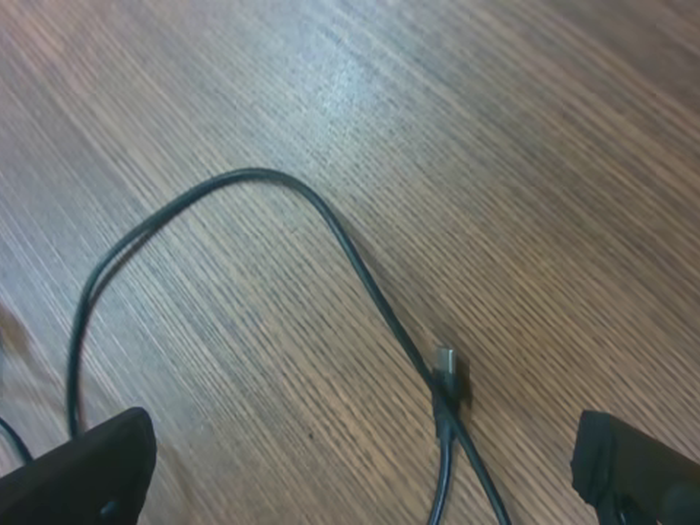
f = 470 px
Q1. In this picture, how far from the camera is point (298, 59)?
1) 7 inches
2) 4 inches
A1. 1) 7 inches

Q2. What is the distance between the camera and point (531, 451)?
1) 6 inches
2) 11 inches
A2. 1) 6 inches

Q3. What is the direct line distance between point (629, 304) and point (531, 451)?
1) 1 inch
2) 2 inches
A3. 2) 2 inches

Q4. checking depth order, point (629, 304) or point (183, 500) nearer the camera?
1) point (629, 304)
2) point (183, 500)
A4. 1) point (629, 304)

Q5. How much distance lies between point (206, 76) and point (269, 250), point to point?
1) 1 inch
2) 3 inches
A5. 2) 3 inches

